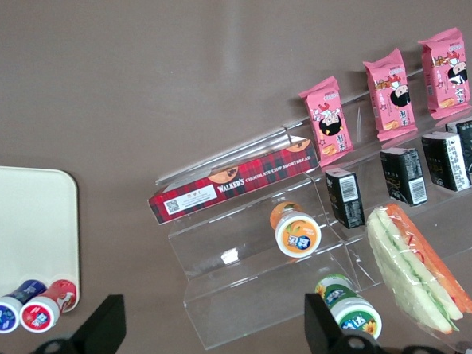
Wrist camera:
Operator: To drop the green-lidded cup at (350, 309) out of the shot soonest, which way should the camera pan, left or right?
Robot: Left
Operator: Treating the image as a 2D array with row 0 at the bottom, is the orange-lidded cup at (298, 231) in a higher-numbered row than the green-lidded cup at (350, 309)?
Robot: Yes
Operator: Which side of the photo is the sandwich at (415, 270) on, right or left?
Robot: Right
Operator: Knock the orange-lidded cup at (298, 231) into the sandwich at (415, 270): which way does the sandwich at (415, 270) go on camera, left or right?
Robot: Right
